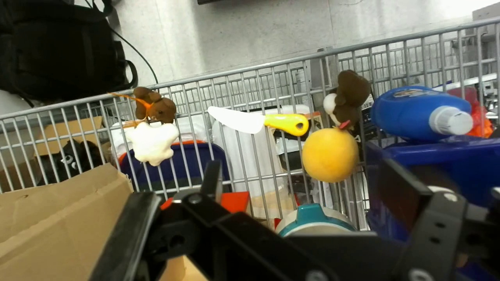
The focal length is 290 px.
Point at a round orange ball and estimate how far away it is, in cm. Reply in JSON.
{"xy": [331, 155], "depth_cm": 32.0}
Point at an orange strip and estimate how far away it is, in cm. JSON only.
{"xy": [149, 105], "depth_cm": 36.1}
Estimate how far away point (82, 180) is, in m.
0.35
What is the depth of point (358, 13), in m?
1.00
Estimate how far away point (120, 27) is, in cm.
108.0
